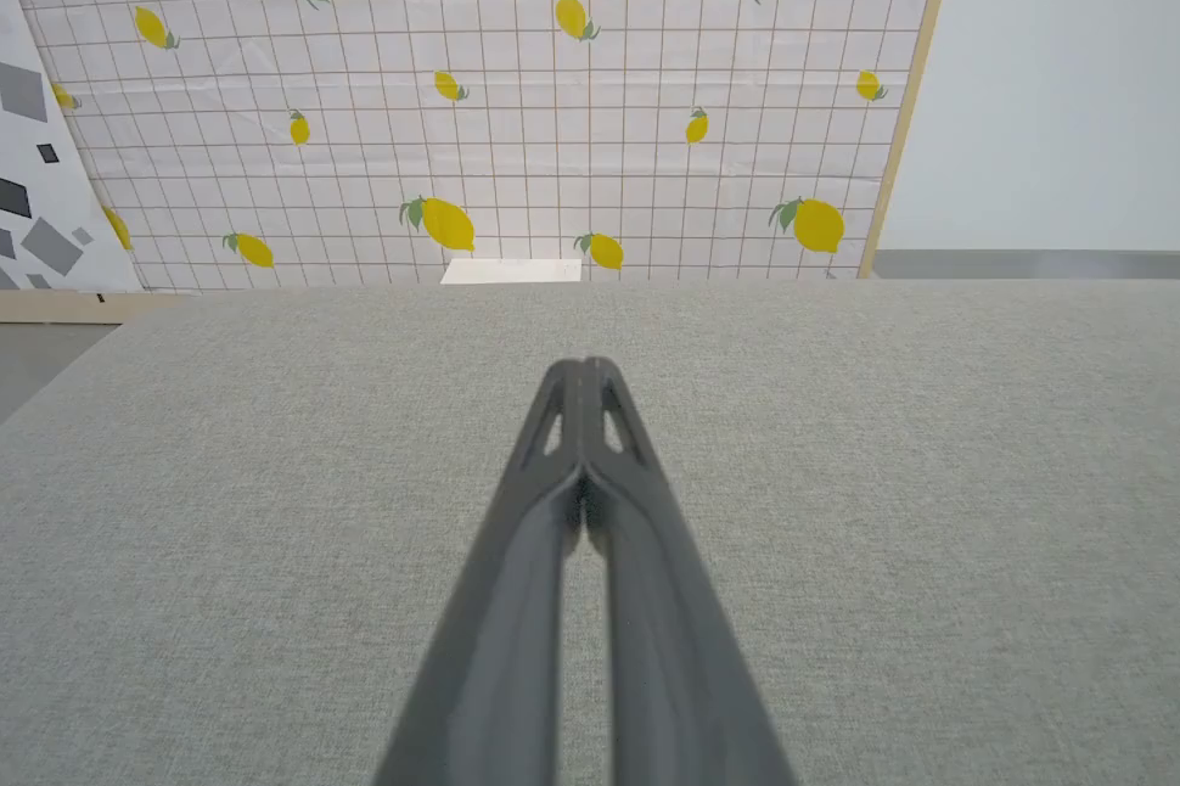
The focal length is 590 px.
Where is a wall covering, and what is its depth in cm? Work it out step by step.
Location: (376, 99)
Endpoints: (65, 110), (902, 93)
Size in the image = √((902 - 65)² + (110 - 93)²) = 837 px
Real size ≈ 122.1 cm
Distance = focal length · real size / size in the image = 590 · 122.1 / 837 = 86.1 cm
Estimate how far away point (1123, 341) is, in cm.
36.6
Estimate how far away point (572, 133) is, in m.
0.864
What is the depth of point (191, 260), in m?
0.999
